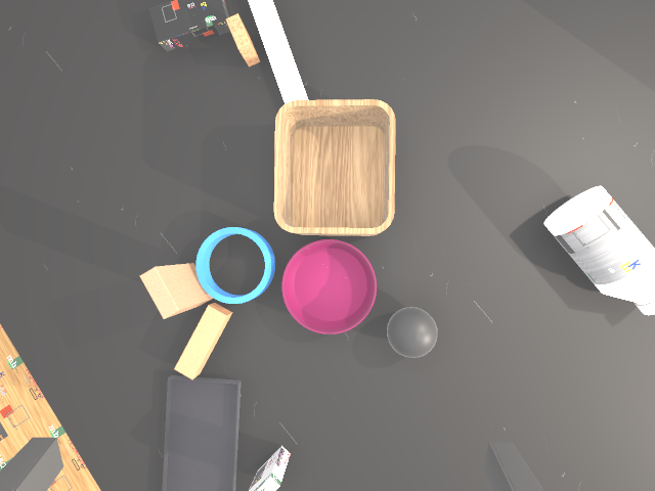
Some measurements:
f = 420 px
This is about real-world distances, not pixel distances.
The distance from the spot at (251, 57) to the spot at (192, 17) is 8.4 cm.
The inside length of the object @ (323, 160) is 12.6 cm.
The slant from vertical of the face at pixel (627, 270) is 68 degrees.
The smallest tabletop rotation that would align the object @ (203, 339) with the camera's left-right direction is 62 degrees.
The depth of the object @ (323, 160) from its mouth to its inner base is 7.4 cm.
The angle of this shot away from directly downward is 4 degrees.
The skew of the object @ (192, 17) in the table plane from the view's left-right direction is 15 degrees.
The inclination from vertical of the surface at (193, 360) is 89 degrees.
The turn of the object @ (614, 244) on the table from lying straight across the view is 51 degrees.
